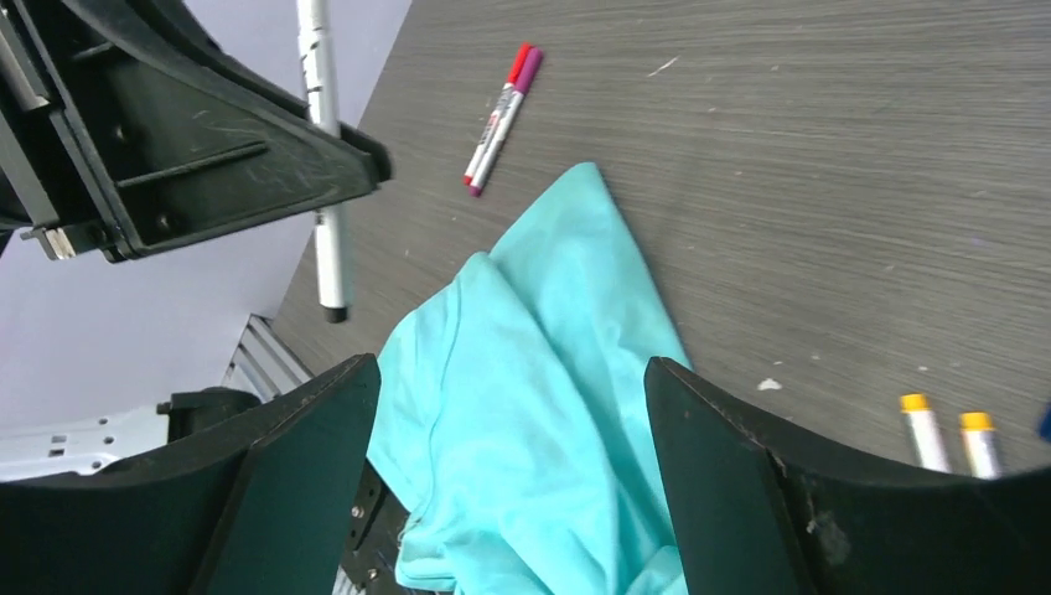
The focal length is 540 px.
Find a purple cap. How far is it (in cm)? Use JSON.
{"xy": [531, 67], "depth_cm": 47.6}
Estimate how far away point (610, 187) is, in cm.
39.1
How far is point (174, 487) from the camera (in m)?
0.063
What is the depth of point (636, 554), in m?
0.272
